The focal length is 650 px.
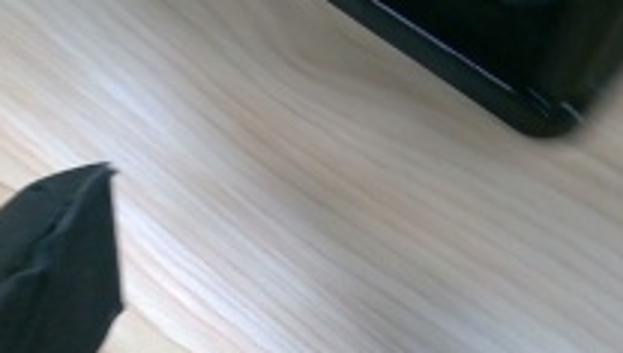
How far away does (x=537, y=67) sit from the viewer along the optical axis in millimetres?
175

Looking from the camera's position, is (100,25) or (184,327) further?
(100,25)

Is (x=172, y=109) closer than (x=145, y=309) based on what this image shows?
No

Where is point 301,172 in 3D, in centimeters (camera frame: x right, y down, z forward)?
(-0.3, -0.1, 18.1)

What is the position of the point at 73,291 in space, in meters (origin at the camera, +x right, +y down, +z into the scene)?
(-0.029, 0.014, 0.081)

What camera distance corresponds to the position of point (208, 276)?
16.8 cm

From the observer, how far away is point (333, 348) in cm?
15.9

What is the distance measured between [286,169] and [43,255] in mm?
110

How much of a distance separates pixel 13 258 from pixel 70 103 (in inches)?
5.26

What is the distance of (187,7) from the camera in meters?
0.210

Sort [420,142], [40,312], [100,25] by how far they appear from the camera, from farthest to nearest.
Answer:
[100,25], [420,142], [40,312]

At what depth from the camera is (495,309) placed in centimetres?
16.1

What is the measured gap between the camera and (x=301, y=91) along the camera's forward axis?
193 millimetres

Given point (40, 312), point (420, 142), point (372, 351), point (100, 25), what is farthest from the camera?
point (100, 25)

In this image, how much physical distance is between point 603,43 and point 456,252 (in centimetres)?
6.3

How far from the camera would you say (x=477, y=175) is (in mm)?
178

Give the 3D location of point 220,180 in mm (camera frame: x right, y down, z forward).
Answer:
(-25, 1, 181)

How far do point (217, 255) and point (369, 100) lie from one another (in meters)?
0.063

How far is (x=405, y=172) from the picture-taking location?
180 millimetres

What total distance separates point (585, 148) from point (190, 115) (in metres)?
0.113

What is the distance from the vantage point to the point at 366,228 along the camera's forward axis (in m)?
0.172

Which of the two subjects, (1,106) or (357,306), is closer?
(357,306)
